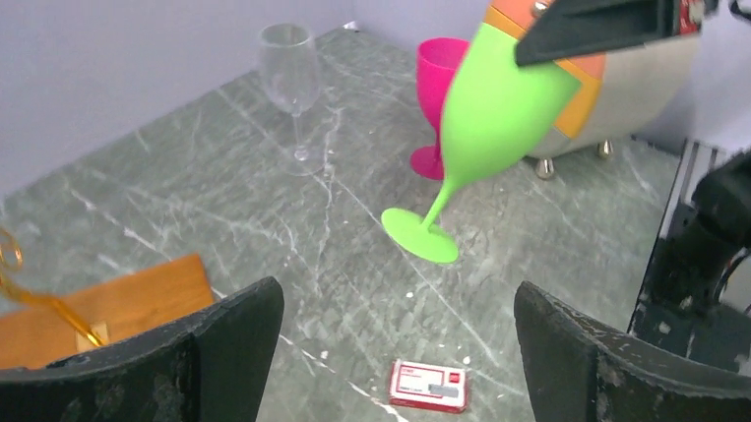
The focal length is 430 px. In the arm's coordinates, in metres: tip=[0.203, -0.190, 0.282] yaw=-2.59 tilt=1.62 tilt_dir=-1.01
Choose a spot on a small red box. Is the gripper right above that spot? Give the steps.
Small red box: pixel (428, 388)
Going straight down, the gripper lands: below the picture
Gap right in the picture ≈ 0.046 m
Gap up in the picture ≈ 0.073 m
Picture right, in the arm's axes = (cos(yaw), sin(yaw)) = (cos(-2.59), sin(-2.59)) = (-0.852, -0.524)
Picture up, in the arm's axes = (-sin(yaw), cos(yaw)) = (0.524, -0.852)
Move = gap right * picture right + gap up * picture up = 0.046 * (-0.852, -0.524) + 0.073 * (0.524, -0.852) = (-0.001, -0.086) m
Target = tip + move = (0.203, -0.190) + (-0.001, -0.086) = (0.202, -0.276) m
Distance to move = sqrt((-0.001)^2 + (-0.086)^2) = 0.086 m
Lined up (within 0.02 m)? 0.086 >= 0.02, so no
